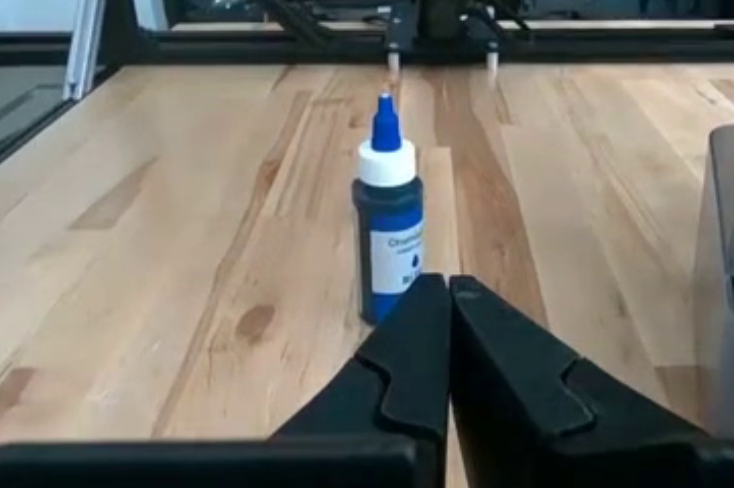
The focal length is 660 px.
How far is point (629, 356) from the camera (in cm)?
32.0
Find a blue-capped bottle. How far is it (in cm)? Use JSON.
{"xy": [387, 236], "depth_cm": 31.4}
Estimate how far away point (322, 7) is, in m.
0.983
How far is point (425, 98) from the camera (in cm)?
63.7
